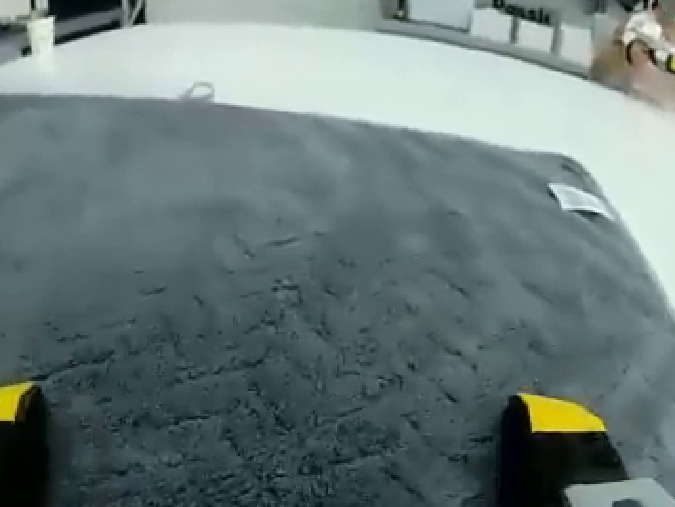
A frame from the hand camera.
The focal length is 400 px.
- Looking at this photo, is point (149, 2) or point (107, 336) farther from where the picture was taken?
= point (149, 2)
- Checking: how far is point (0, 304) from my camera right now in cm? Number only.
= 12.2
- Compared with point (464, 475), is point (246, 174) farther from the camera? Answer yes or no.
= Yes
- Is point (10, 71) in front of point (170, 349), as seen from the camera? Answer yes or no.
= No
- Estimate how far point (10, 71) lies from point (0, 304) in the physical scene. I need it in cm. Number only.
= 68.8
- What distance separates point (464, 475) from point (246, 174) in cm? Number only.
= 19.0
